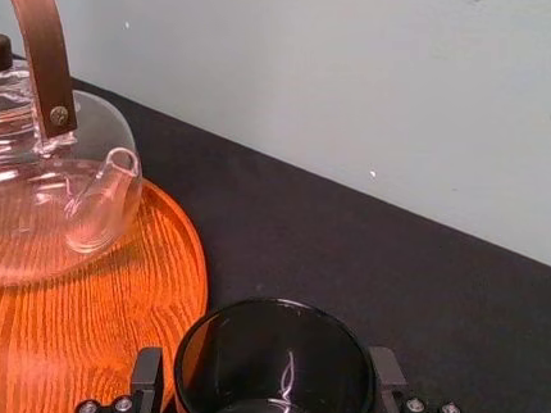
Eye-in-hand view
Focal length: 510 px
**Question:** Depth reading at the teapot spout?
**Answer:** About 244 mm from the camera.

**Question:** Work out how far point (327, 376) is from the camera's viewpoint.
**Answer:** It's roughly 195 mm from the lens.

